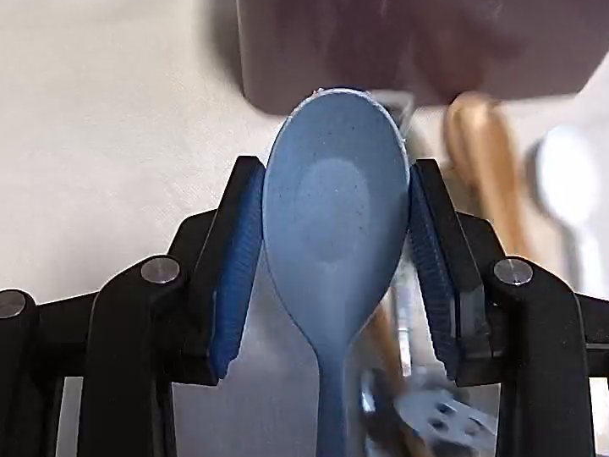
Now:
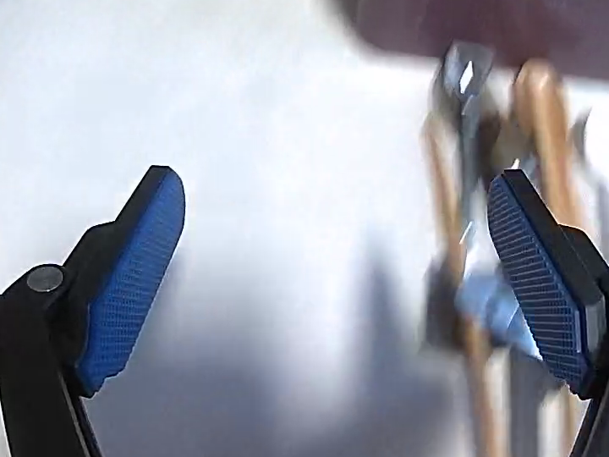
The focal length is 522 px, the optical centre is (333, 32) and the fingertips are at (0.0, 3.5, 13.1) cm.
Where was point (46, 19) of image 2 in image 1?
out of view
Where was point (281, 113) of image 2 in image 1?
[166, 216]
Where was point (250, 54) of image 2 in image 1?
[131, 143]
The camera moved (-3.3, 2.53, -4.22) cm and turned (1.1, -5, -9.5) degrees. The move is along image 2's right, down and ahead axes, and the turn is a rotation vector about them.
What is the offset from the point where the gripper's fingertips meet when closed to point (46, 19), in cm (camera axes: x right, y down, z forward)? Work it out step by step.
Match in image 1: out of view, so can't triangulate
Depth ≈ 24.2 cm
Right of the camera ≈ -15.0 cm
Down from the camera ≈ -0.7 cm
Offset = (right, down, depth) − fingertips = (-15.0, -0.7, 24.2) − (0.0, 3.5, 13.1) = (-15.0, -4.2, 11.1) cm
Between the fingers? no
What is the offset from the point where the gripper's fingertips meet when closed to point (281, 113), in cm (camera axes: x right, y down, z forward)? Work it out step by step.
Match in image 1: (166, 216)
Lens distortion: too large to triangulate
Depth ≈ 22.4 cm
Right of the camera = (x − centre x) × depth / focal length = (281 − 333) × 22.4 / 522 = -2.2 cm
Down from the camera = (y − centre y) × depth / focal length = (113 − 32) × 22.4 / 522 = 3.5 cm
Offset = (right, down, depth) − fingertips = (-2.2, 3.5, 22.4) − (0.0, 3.5, 13.1) = (-2.2, 0.0, 9.3) cm
Between the fingers? no
